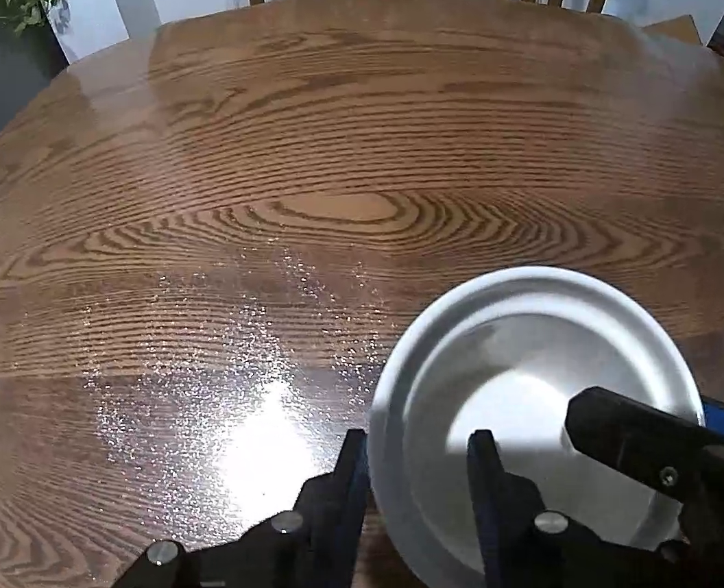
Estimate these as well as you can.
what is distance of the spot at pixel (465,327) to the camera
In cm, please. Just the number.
10

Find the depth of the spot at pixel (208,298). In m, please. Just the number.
0.17

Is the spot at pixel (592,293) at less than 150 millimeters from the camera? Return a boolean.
True

